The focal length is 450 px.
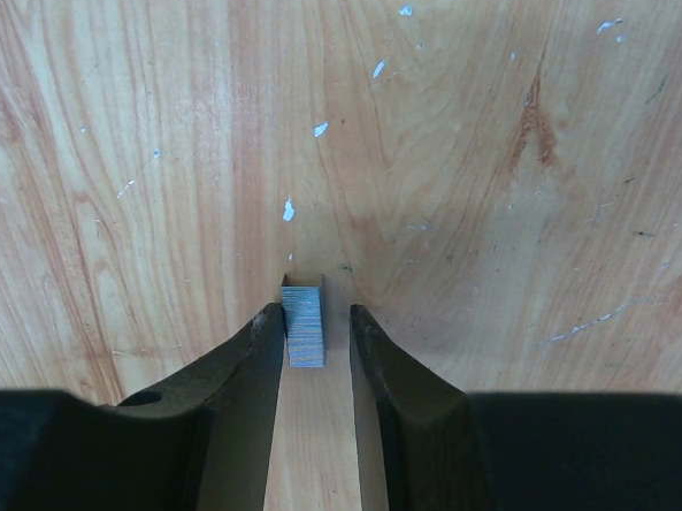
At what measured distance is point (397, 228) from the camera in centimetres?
13.4

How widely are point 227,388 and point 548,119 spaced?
101 mm

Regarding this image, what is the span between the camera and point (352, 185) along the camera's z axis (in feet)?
0.42

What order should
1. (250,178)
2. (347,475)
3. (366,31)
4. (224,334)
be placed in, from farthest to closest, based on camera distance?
(347,475)
(224,334)
(250,178)
(366,31)

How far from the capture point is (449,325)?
0.496ft

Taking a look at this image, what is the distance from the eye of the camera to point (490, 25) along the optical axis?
0.10 m

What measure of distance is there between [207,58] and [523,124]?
3.25 inches

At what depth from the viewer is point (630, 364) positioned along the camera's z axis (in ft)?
0.51

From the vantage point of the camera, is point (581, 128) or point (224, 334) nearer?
point (581, 128)

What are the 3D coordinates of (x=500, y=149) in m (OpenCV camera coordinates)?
(0.043, -0.028, 0.120)

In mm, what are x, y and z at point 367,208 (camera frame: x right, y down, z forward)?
(8, -14, 131)

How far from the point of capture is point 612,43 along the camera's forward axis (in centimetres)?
10.5

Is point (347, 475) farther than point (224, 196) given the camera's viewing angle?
Yes

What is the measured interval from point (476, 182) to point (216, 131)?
73mm

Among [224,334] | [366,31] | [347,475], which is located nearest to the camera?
[366,31]

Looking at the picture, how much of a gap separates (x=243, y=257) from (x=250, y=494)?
0.07m

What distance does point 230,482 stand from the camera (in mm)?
72

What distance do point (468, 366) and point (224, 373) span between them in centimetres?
10.1

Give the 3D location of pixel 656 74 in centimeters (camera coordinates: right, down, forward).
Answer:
(7.6, -4.4, 10.8)

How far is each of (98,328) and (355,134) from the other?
0.385 feet

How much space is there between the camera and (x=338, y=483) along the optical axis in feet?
0.66

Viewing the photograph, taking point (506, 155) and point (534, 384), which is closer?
point (506, 155)

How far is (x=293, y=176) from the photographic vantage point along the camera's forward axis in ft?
0.42
